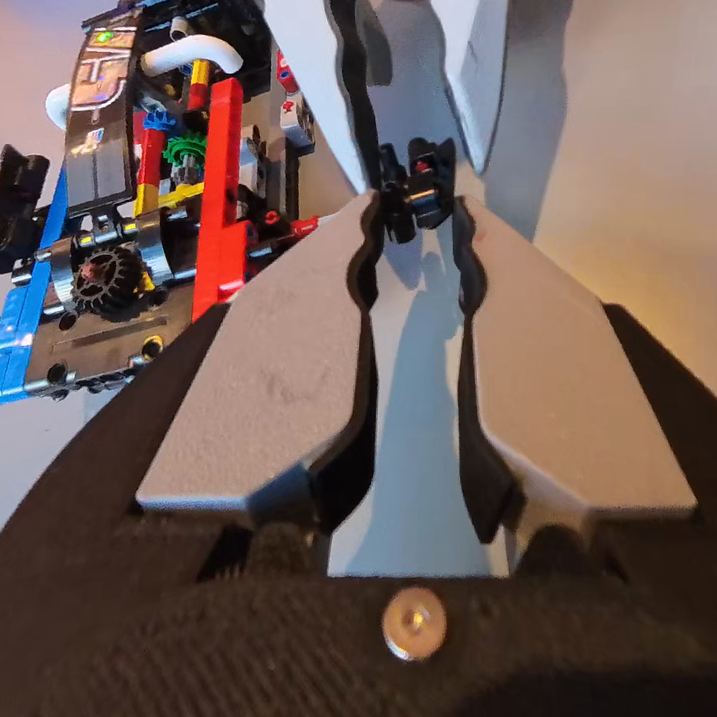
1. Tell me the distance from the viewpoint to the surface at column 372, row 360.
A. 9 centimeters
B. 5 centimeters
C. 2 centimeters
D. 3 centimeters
A
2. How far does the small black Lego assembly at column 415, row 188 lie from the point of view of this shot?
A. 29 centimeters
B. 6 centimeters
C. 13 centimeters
C
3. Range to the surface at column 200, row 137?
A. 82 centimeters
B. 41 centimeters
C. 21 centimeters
C
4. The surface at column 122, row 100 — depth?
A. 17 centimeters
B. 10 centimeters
A
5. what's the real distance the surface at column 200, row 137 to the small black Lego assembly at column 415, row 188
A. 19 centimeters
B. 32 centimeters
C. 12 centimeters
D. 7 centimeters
C
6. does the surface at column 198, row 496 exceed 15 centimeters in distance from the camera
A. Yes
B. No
B
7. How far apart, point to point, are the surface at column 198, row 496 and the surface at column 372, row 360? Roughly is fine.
3 centimeters.
